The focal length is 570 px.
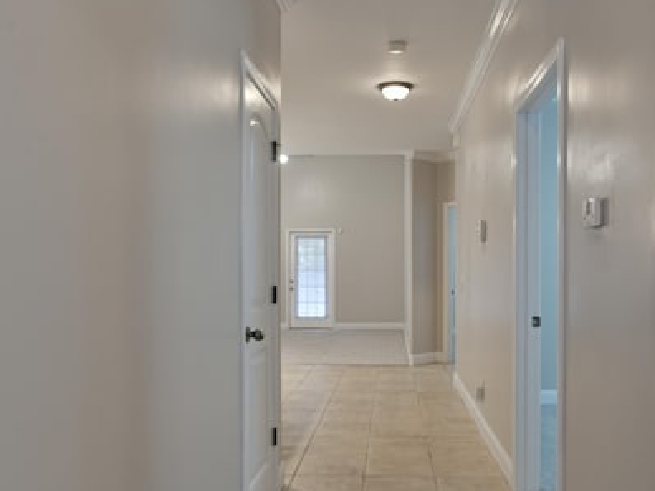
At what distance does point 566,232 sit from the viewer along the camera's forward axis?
222cm

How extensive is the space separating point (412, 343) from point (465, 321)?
2.18m

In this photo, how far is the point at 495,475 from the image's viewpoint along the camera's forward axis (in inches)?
131

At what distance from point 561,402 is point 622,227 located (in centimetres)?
92

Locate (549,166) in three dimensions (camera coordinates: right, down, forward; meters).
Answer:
(2.10, -0.75, 5.21)

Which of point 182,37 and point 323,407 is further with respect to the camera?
point 323,407

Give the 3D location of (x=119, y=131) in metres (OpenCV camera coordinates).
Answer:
(-0.49, -0.27, 1.44)

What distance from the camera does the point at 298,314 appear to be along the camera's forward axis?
33.9ft

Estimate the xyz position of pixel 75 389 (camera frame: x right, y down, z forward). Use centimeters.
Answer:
(-51, 30, 120)

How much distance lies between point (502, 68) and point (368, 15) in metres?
0.91

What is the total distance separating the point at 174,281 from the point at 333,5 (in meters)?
2.41

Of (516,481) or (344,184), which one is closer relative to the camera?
(516,481)

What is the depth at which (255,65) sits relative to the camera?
110 inches

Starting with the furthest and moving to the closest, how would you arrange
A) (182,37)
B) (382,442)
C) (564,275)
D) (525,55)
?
(382,442), (525,55), (564,275), (182,37)

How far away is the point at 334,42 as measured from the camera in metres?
4.11

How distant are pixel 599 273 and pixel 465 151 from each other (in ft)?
12.4

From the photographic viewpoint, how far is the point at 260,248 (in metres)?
2.89

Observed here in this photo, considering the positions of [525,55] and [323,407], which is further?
[323,407]

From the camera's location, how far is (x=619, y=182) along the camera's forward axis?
1.71 meters

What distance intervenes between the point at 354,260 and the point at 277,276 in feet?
22.1

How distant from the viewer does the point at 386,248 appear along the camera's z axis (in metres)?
9.83

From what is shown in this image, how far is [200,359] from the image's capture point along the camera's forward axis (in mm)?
1968

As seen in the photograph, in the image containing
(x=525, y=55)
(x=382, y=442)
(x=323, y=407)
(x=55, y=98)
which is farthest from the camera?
(x=323, y=407)
